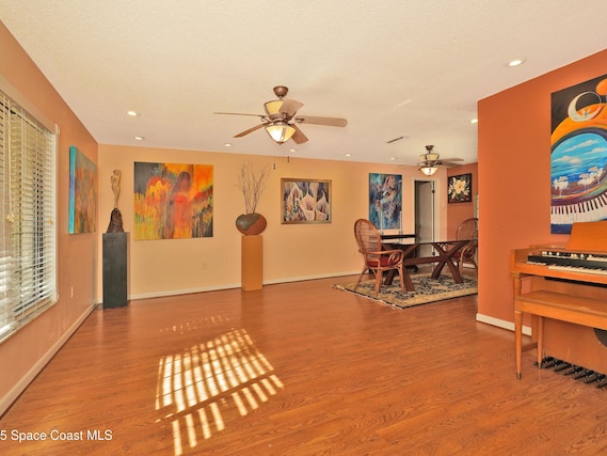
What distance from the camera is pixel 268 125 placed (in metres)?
2.91

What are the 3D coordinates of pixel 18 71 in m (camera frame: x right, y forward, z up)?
(-1.92, 2.22, 1.06)

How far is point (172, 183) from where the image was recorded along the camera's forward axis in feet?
17.1

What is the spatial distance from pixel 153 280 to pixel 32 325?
2.75 meters

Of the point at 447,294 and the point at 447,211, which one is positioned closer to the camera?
the point at 447,294

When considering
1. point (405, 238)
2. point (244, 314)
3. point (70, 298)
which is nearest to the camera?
point (70, 298)

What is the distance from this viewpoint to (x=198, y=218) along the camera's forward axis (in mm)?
5392

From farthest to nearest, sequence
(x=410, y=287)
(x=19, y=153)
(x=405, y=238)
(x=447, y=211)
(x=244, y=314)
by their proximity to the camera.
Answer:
1. (x=447, y=211)
2. (x=405, y=238)
3. (x=410, y=287)
4. (x=244, y=314)
5. (x=19, y=153)

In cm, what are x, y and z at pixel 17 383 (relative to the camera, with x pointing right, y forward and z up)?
(-188, 217, -102)

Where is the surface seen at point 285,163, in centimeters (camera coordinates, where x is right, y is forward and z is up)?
(-34, 610, 120)

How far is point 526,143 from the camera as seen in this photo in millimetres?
2962

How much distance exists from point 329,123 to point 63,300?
9.94 feet

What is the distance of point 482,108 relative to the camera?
11.0 feet

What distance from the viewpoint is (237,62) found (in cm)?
249

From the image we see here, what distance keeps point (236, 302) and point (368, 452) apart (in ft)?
11.0

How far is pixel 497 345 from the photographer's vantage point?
2834mm

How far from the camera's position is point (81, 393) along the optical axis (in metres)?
2.20

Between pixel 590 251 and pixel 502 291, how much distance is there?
3.69 feet

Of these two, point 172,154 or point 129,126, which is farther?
point 172,154

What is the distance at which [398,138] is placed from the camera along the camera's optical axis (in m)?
4.92

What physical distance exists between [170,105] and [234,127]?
92cm

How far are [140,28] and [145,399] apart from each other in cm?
235
